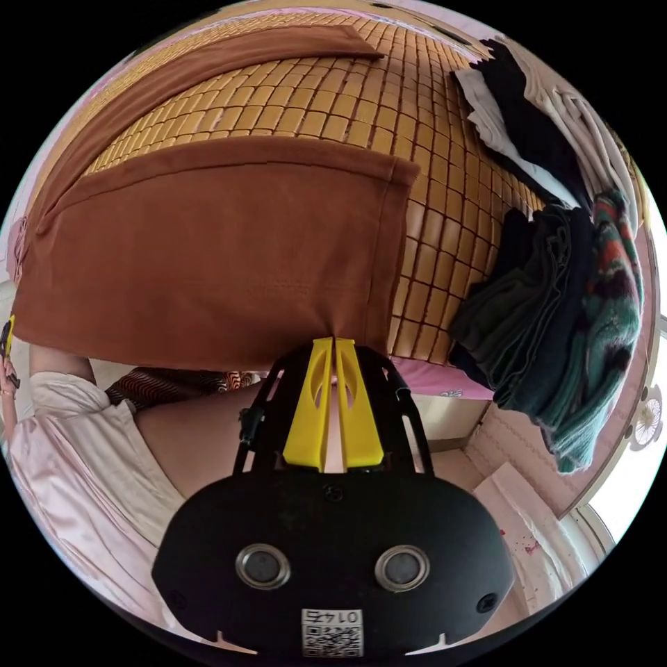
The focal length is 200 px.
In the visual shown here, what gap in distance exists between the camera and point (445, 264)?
0.643ft

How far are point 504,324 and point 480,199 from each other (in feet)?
0.571

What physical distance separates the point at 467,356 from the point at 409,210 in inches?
7.17

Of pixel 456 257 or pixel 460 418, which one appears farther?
pixel 460 418

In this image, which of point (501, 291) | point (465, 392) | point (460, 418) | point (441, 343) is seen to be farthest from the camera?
point (460, 418)

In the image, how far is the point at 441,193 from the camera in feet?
0.563

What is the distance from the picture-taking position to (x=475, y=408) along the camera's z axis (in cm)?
114.3

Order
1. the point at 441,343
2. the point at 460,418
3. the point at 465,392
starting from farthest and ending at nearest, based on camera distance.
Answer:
the point at 460,418 > the point at 465,392 > the point at 441,343

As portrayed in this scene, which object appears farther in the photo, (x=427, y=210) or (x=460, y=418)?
(x=460, y=418)

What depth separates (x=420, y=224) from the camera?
0.595 feet

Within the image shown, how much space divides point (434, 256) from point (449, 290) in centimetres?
4.6

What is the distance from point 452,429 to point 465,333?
1.400m

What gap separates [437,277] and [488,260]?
0.093 meters

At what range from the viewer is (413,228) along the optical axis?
182 millimetres

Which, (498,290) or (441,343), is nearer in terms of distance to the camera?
(498,290)

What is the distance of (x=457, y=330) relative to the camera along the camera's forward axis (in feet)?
0.660

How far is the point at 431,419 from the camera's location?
111.0 centimetres

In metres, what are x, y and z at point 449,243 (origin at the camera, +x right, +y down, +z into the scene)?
(0.139, -0.112, 0.189)

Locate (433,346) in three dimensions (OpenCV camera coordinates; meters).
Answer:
(0.127, 0.010, 0.223)

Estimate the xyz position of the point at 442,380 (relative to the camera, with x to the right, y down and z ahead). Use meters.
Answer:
(0.160, 0.060, 0.251)

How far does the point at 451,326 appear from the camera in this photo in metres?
0.211

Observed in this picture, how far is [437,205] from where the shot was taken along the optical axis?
0.176 m

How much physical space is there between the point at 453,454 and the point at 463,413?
42.2cm
